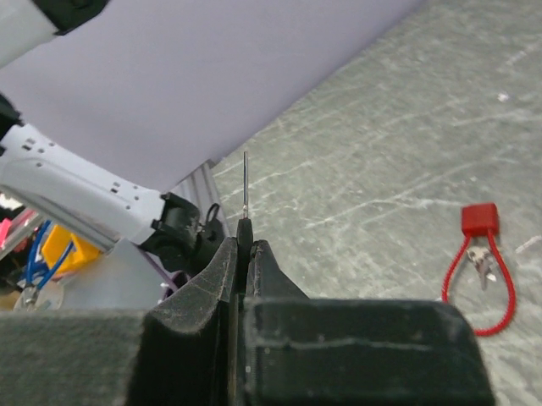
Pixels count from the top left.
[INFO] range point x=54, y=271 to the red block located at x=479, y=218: 0.829 metres
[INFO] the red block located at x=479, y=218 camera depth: 0.390 metres
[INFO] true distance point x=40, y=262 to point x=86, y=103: 0.439 metres
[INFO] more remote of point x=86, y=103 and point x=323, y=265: point x=86, y=103
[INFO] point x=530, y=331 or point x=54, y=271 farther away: point x=54, y=271
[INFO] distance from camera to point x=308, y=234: 0.535 metres
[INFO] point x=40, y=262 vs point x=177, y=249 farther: point x=40, y=262
